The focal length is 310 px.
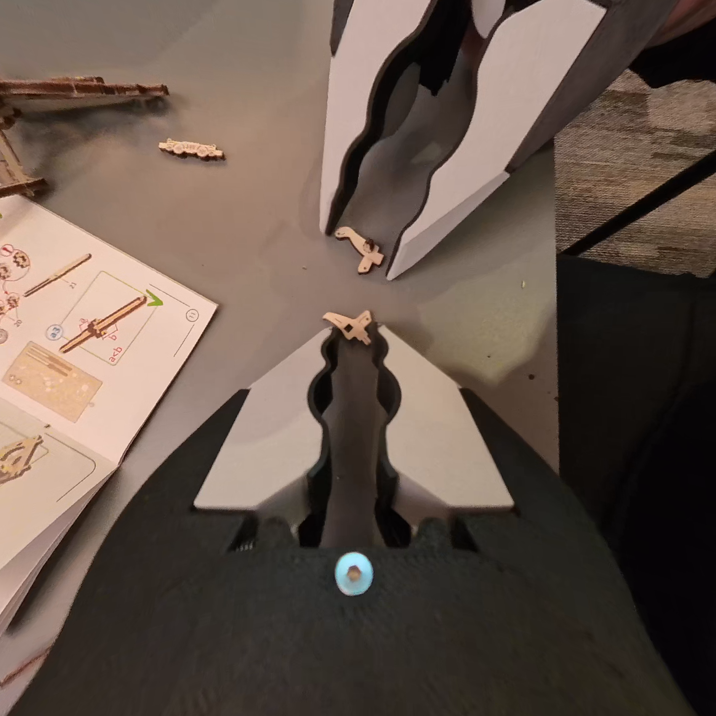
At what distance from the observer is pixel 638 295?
0.189 meters

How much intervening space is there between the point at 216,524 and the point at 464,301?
144 millimetres

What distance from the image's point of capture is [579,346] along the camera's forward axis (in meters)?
0.174

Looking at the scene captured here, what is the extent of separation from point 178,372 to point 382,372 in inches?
4.07

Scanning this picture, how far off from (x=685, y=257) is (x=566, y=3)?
4.149 ft

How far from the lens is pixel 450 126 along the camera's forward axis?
171 millimetres

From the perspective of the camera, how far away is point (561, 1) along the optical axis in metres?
0.086

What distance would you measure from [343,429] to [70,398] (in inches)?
5.11

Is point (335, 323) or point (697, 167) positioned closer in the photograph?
point (335, 323)

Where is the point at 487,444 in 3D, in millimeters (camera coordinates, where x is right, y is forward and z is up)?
(32, 76, -22)

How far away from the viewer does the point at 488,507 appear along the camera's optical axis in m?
0.063

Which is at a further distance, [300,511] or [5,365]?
[5,365]

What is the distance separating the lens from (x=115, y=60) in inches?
6.63

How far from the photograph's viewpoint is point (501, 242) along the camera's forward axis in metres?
0.164

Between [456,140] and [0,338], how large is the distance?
0.252 m

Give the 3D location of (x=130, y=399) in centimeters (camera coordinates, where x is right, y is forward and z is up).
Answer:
(-10.8, 14.6, -2.0)

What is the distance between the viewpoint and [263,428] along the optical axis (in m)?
0.080

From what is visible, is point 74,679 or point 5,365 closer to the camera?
point 74,679

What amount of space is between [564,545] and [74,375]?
197mm

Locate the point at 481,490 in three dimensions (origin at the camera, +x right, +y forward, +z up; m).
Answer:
(0.026, 0.065, -0.028)

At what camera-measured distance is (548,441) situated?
5.97 inches

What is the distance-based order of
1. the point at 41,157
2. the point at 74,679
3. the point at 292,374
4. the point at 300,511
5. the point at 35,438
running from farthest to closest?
the point at 41,157 > the point at 35,438 > the point at 292,374 > the point at 300,511 > the point at 74,679

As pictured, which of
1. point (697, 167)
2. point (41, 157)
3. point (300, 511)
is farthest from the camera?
point (697, 167)
